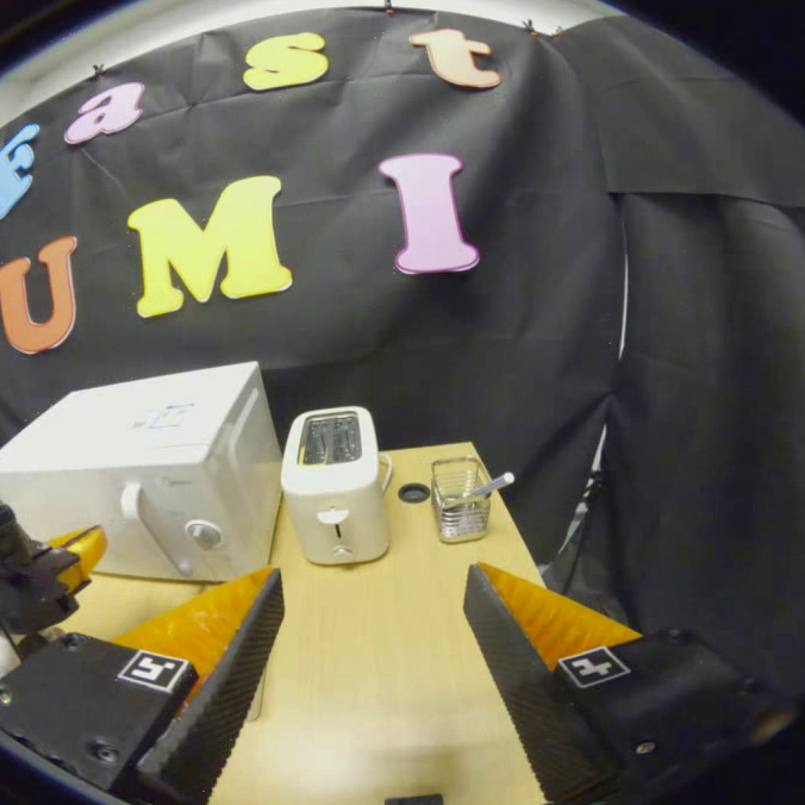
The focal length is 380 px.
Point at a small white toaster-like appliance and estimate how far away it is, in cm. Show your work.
Location: (330, 474)
Opposite edges: (283, 492), (380, 481)
Size in pixels = sqrt((380 - 283)^2 + (492 - 481)^2) = 98 px
Real size: about 11.7 cm
Depth = focal length * real size / size in pixels = 380 * 11.7 / 98 = 45.4 cm
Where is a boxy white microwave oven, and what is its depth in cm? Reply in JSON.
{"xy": [144, 460], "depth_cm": 36.2}
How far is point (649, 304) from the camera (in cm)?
57.2
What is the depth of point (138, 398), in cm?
52.9
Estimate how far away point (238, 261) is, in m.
0.692
